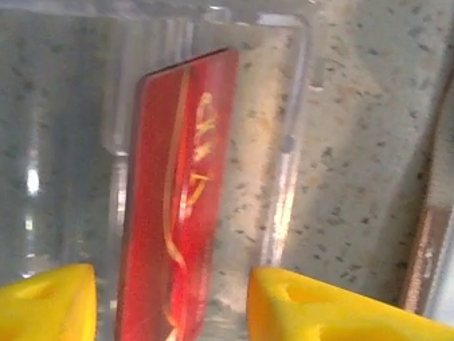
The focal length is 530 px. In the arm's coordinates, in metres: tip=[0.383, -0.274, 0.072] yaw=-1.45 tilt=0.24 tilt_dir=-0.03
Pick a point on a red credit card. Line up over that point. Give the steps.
Red credit card: at (173, 211)
Where the gripper would land: (168, 246)
Error right in the image: about 0.001 m
Error up in the image: about 0.005 m
Image right, in the arm's axes = (cos(yaw), sin(yaw)) = (cos(-1.45), sin(-1.45)) = (0.121, -0.993)
Image up, in the arm's axes = (-sin(yaw), cos(yaw)) = (0.993, 0.121)
Move = error right * image right + error up * image up = 0.001 * (0.121, -0.993) + 0.005 * (0.993, 0.121) = (0.005, 0.000) m
Goal = tip + move = (0.383, -0.274) + (0.005, 0.000) = (0.388, -0.274) m
Distance to move = sqrt(0.005^2 + 0.000^2) = 0.005 m
Lined up to begin with (within 0.02 m)? 0.005 < 0.02, so yes
